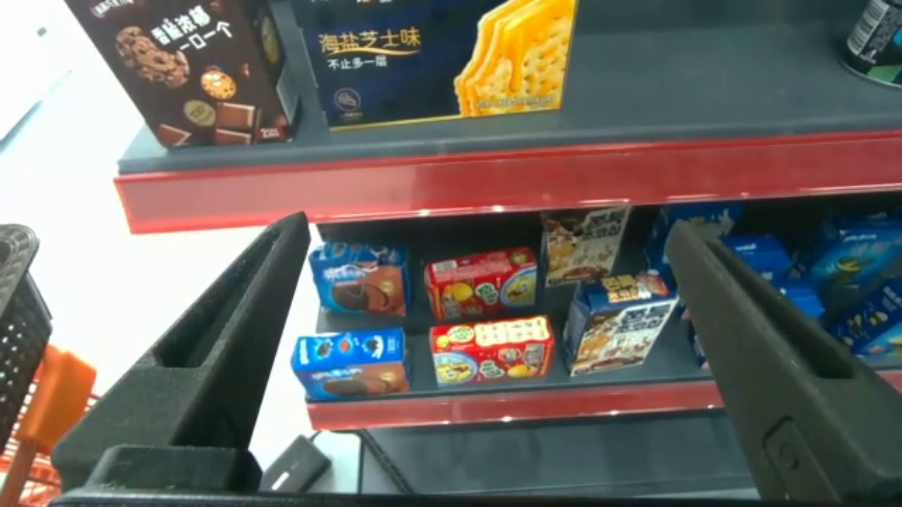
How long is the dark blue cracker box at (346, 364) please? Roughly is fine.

13 cm

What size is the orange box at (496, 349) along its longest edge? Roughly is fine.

14 cm

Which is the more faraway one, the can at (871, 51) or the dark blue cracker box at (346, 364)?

The dark blue cracker box

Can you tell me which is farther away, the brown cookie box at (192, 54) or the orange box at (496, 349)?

The orange box

